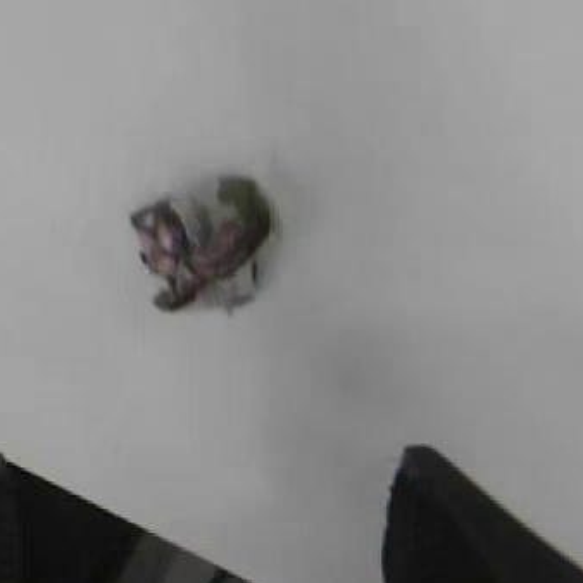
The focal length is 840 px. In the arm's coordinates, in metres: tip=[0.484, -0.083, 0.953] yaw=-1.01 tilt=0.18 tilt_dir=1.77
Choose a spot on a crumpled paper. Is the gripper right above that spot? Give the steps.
Crumpled paper: pixel (204, 245)
Spot straight below the gripper: (266, 203)
Error right in the image ≈ -0.017 m
Error up in the image ≈ -0.010 m
Image right, in the arm's axes = (cos(yaw), sin(yaw)) = (cos(-1.01), sin(-1.01)) = (0.532, -0.847)
Image up, in the arm's axes = (-sin(yaw), cos(yaw)) = (0.847, 0.532)
Move = error right × image right + error up × image up = -0.017 × (0.532, -0.847) + (-0.010) × (0.847, 0.532) = (-0.018, 0.009) m
Target = tip + move = (0.484, -0.083) + (-0.018, 0.009) = (0.466, -0.074) m
Length of the move = √((-0.018)² + 0.009²) = 0.02012 m
Lined up (within 0.02 m)? 0.02012 ≥ 0.02, so no
